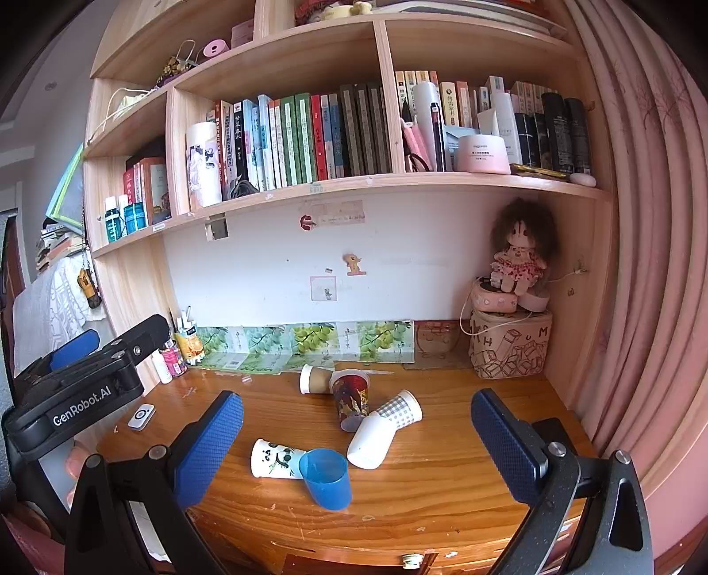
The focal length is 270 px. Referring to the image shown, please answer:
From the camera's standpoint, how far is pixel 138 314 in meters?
0.63

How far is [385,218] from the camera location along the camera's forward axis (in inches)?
25.08

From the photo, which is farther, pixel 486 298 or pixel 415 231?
pixel 415 231

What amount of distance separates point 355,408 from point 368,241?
1.302 feet

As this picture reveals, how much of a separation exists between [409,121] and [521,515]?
0.64 metres

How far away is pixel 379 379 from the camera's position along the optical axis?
2.197 feet

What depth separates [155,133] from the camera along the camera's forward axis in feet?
1.45

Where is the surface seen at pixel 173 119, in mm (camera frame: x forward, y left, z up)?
(317, 340, 355)

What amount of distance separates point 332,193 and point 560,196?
547mm

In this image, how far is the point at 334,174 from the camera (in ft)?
1.56

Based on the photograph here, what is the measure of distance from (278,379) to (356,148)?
0.59m

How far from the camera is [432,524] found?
0.30 metres

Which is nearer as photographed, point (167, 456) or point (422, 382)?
point (167, 456)

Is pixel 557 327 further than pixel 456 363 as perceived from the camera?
No

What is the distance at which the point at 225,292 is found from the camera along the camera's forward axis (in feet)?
2.54

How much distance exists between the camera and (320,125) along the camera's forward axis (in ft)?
1.43

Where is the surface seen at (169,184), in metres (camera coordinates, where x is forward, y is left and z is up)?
(0.365, 0.341, 0.231)

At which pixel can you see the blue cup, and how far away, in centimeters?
[325,477], 35.4 centimeters
